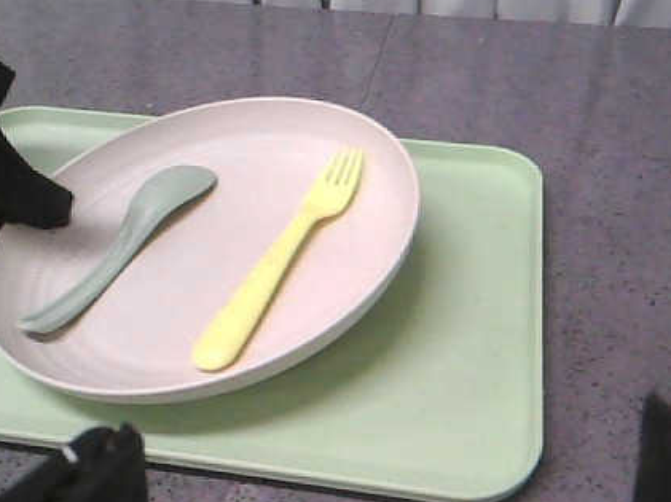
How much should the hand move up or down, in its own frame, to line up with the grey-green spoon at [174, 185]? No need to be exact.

54 millimetres down

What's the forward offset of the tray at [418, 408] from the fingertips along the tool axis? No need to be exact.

212 millimetres

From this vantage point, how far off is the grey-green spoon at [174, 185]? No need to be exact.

480 millimetres

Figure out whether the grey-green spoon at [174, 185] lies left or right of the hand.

left

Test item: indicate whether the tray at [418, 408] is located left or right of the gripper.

right

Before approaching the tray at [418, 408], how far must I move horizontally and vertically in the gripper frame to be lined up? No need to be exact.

18 millimetres right / 116 millimetres down

